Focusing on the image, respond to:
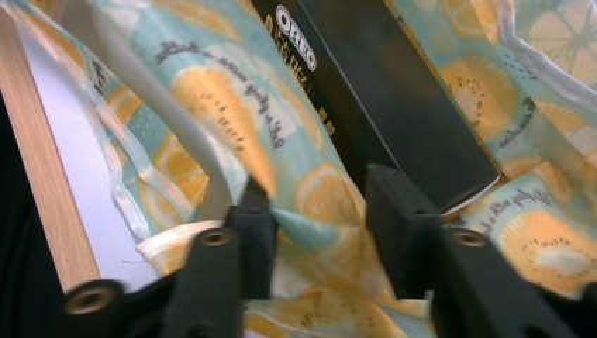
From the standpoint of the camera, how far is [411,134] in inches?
5.28

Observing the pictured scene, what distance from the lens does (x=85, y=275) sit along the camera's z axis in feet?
0.46

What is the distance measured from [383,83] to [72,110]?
0.15m

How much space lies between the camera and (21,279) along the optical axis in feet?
0.60

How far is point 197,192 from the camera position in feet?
0.47

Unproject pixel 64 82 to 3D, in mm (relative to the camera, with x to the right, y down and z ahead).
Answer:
(-119, -44, 155)

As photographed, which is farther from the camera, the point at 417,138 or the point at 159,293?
the point at 417,138

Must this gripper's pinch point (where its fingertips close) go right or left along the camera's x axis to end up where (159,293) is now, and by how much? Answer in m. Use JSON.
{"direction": "left", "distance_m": 0.037}

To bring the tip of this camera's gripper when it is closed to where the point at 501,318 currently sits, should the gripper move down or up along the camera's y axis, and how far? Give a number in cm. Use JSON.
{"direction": "down", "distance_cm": 1.7}

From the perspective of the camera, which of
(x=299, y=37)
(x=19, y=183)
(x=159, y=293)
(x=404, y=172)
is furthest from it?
(x=19, y=183)

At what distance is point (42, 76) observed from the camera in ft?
0.51

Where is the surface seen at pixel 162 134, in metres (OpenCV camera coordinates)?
(-0.067, -0.017, 0.150)

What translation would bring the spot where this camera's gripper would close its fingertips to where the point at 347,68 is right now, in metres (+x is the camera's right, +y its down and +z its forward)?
(0.013, -0.052, 0.025)

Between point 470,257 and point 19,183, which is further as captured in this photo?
point 19,183

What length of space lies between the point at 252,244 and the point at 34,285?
0.19m

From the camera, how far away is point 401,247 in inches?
2.91

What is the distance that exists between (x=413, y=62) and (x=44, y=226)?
0.19 metres

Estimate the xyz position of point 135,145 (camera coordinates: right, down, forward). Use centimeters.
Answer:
(-8.0, -1.1, 15.0)

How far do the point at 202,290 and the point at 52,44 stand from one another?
6.58 inches

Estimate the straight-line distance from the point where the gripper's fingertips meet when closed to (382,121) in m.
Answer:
0.04

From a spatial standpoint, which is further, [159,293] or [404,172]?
[404,172]

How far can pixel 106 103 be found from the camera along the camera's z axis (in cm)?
15.3

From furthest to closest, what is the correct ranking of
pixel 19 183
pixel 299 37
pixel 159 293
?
pixel 19 183 → pixel 299 37 → pixel 159 293

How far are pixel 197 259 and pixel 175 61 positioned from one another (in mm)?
67

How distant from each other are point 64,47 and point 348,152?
151 millimetres

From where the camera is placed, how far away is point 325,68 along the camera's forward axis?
0.14 meters

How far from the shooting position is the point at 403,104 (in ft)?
0.46
